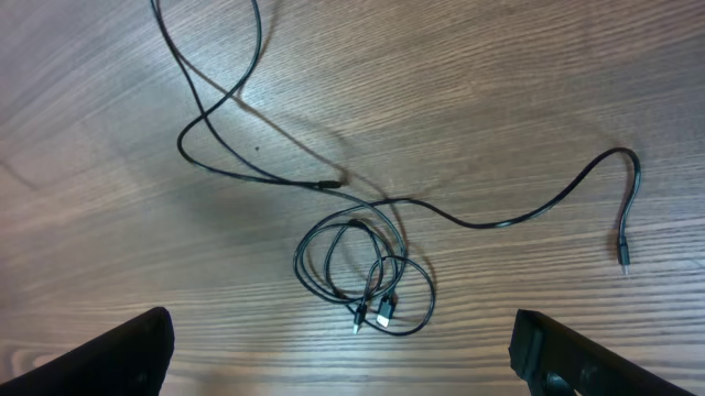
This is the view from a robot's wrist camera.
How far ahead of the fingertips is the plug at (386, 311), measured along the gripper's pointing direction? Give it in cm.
19.6 centimeters

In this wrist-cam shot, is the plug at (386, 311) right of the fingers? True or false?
true

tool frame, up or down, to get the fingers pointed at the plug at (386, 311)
down

